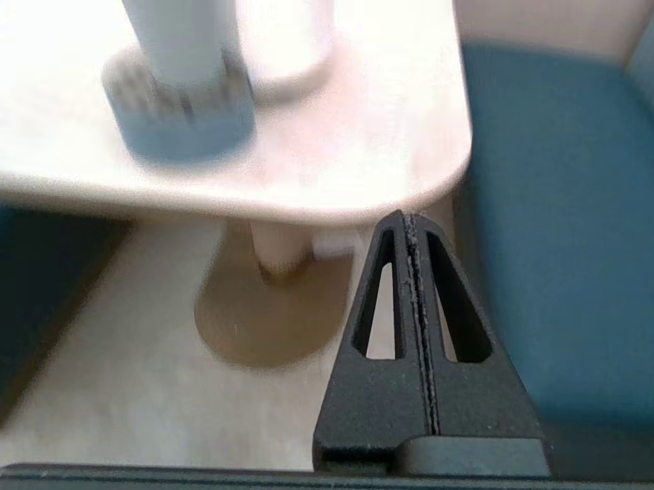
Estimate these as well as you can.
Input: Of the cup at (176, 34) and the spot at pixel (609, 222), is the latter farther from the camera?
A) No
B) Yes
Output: B)
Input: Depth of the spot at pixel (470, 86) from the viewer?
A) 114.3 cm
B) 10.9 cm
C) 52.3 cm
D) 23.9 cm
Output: A)
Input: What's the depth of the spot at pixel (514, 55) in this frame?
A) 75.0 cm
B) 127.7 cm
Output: B)
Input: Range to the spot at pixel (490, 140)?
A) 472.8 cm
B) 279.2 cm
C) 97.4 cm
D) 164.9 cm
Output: C)
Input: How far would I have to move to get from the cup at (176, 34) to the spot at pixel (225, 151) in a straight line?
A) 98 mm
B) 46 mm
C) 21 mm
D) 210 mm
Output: A)
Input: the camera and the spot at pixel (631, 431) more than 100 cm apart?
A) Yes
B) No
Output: B)
